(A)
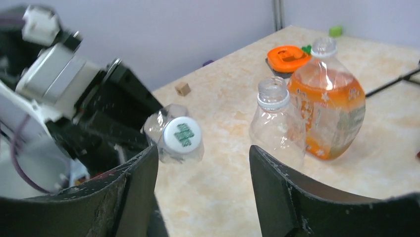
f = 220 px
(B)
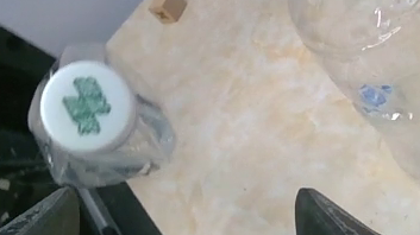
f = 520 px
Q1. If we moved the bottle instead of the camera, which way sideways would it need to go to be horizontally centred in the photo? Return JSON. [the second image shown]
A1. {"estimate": "left"}

